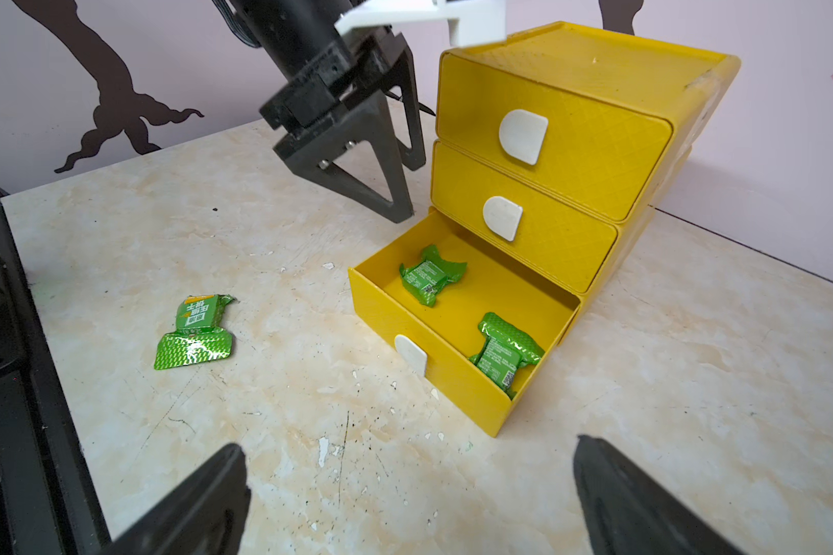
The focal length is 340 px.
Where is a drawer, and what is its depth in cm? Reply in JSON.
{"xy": [563, 241], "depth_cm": 29.3}
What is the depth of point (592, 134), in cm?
23.8
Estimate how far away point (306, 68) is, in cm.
18.9
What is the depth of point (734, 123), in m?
0.488
